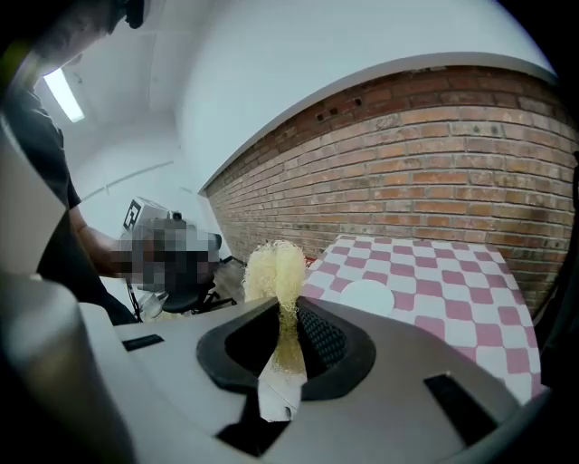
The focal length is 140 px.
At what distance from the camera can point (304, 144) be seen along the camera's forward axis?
67.2cm

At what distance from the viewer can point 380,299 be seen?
0.32 metres

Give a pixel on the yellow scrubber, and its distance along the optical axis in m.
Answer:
(276, 267), 0.110 m

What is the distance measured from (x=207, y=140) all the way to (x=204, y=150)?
0.19 meters

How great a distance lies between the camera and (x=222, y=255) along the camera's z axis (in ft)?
8.39

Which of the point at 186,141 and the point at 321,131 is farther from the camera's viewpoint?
the point at 186,141

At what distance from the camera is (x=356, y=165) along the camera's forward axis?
1.807 feet

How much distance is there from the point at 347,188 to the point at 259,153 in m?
0.70

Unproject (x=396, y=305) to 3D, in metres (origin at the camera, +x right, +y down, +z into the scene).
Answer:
(0.294, 0.204, 0.284)

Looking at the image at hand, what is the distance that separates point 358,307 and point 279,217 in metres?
0.88

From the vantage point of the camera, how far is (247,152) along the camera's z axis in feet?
3.31

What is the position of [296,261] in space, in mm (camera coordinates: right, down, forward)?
(7, 25, 110)

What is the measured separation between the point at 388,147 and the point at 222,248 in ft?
9.25

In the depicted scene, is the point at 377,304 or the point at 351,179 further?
the point at 351,179

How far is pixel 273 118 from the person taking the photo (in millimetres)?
557

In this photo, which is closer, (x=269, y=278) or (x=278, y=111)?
(x=269, y=278)

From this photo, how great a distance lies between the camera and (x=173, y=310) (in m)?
0.92

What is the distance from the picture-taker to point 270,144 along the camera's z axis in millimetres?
820
